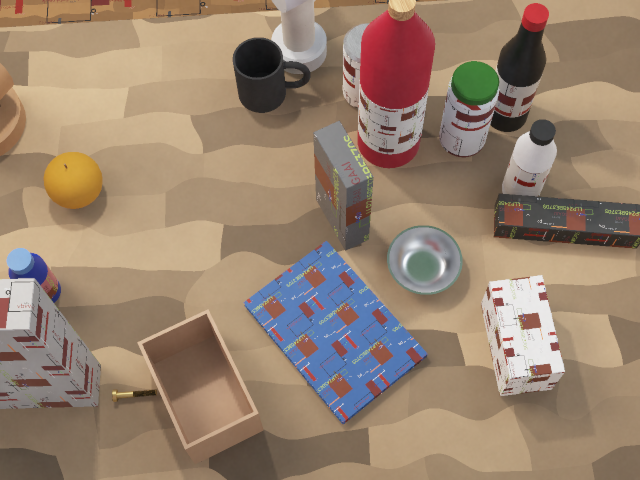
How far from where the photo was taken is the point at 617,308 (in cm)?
126.1

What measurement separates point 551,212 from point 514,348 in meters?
0.215

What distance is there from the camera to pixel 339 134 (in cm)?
116.3

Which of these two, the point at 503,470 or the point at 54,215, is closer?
the point at 503,470

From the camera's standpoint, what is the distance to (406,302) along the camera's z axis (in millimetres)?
1269

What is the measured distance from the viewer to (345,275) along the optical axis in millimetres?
1272

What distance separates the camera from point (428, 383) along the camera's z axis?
4.018 ft

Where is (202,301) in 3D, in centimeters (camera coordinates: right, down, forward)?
(-15.4, 8.1, 127.4)

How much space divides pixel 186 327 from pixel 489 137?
507 millimetres

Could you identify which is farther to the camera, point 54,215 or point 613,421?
point 54,215

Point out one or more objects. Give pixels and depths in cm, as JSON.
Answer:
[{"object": "bin", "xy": [201, 386], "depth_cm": 122.4}, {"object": "bottle", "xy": [520, 70], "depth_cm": 123.8}]

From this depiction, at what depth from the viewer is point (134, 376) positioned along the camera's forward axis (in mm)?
1234

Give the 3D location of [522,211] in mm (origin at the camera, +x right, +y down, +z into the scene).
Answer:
(266, -37, 1276)

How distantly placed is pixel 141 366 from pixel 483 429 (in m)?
0.437

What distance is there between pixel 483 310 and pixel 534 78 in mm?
306

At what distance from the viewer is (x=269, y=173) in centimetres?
135.0

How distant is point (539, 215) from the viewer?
1.274 m

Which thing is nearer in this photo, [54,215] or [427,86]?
[427,86]
